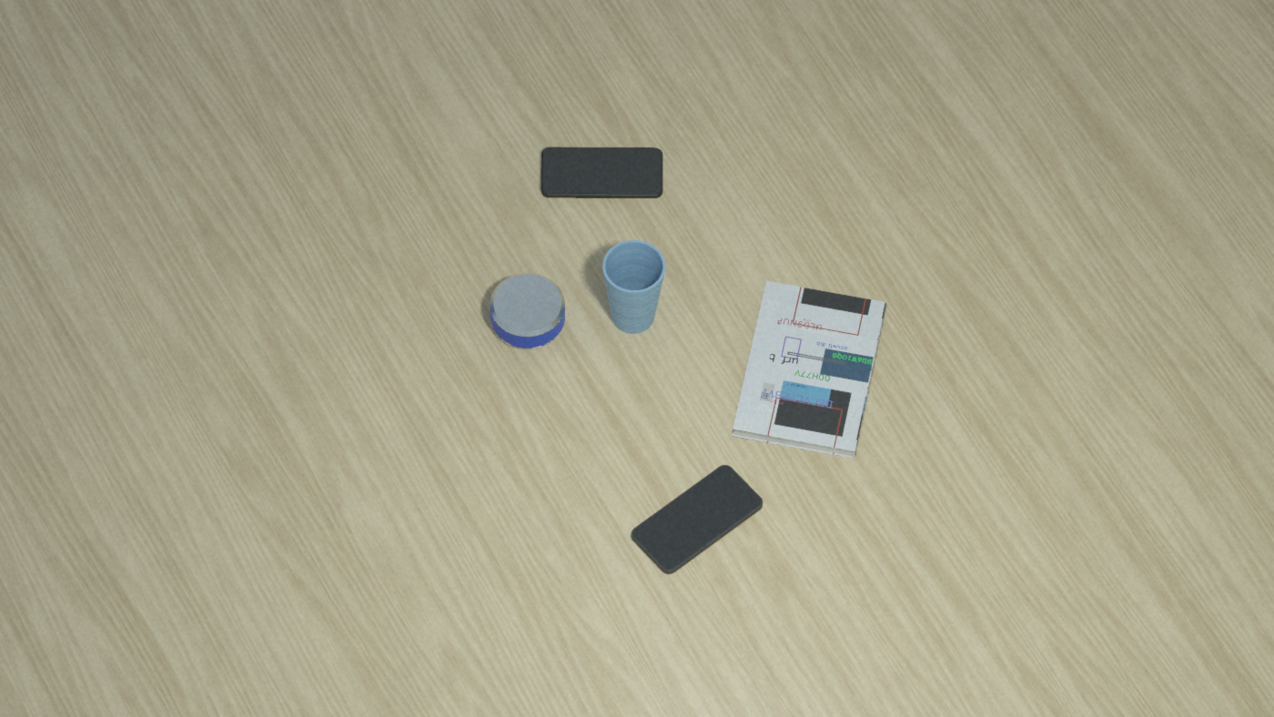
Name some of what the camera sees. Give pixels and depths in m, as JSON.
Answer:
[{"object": "phone", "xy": [601, 173], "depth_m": 4.883}]

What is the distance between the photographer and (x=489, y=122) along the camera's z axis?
4.930 metres

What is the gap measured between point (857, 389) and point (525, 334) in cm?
37.8

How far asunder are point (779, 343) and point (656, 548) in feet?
0.972

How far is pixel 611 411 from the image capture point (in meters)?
4.721

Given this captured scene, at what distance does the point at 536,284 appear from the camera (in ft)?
15.645

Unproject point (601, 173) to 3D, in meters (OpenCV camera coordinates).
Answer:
(-0.042, -0.214, 4.883)

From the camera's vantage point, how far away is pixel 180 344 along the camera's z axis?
4.762m

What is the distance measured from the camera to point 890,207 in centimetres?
487.3

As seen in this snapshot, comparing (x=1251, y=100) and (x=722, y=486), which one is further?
(x=1251, y=100)

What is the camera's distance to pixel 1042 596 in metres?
4.603

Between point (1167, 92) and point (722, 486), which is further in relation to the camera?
point (1167, 92)

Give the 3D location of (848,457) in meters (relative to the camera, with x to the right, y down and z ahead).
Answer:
(0.235, 0.110, 4.693)

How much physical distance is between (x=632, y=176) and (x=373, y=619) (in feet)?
2.116

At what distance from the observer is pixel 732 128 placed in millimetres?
4929

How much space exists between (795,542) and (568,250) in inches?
18.08

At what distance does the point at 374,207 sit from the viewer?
486.4cm
